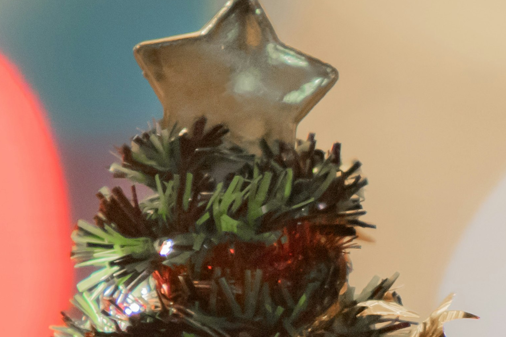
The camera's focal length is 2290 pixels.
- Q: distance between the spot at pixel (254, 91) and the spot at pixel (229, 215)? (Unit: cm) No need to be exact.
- 2 centimetres.
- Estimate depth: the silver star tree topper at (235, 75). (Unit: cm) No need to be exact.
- 29 centimetres.
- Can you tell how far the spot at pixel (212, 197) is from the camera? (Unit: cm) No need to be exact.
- 28 centimetres.
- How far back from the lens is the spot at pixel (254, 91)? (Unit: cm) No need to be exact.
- 29 centimetres.
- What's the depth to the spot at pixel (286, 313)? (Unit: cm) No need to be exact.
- 28 centimetres.
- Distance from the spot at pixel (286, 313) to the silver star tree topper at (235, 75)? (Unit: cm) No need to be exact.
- 3 centimetres.
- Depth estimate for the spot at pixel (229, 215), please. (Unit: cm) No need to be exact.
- 28 centimetres.
